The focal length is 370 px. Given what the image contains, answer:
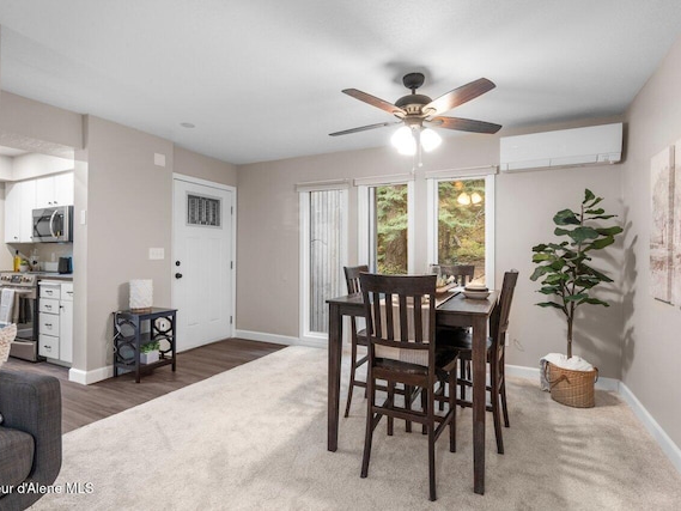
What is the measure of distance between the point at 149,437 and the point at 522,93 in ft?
12.2

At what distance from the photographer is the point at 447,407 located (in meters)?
2.85

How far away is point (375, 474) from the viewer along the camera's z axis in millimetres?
2029

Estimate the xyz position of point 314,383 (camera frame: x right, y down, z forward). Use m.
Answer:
(-0.24, 1.19, 3.45)

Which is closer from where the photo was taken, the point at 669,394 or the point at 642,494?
the point at 642,494

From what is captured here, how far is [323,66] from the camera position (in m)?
2.54

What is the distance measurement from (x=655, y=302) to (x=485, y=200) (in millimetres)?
1769

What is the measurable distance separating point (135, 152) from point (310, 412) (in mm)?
3167

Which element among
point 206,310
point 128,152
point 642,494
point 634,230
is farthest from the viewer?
point 206,310

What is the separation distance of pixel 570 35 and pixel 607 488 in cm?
252

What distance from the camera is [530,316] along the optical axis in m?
3.62

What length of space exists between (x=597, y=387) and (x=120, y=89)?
15.8 feet

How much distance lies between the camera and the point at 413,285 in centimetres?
183

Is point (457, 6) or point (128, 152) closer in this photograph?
point (457, 6)

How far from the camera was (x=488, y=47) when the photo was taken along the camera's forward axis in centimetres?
225

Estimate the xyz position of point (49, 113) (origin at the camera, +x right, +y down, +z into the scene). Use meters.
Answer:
(-2.52, -1.24, 3.32)

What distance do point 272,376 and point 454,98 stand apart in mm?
2922

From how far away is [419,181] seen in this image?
416 centimetres

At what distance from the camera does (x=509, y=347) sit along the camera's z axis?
3720mm

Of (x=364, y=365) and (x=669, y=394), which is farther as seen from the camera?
(x=364, y=365)

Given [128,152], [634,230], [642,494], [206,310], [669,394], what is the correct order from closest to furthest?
1. [642,494]
2. [669,394]
3. [634,230]
4. [128,152]
5. [206,310]

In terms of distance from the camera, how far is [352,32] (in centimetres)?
214

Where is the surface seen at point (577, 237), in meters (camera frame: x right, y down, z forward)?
(1.92, -0.15, 2.91)
